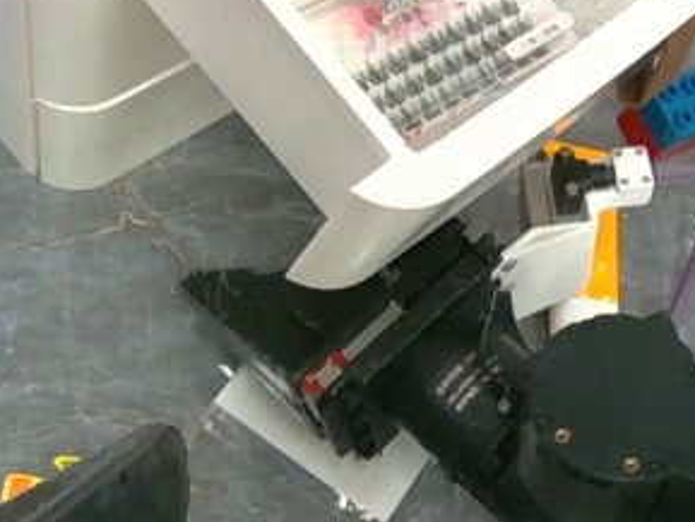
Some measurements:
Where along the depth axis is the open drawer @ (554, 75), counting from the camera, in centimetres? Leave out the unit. 29.1
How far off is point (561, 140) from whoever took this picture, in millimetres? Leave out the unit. 548
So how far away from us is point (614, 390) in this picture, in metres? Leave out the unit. 0.306
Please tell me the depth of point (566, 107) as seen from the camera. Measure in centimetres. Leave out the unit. 28.9
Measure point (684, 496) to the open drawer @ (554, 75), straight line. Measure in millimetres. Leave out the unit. 130
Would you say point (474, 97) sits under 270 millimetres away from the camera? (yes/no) no
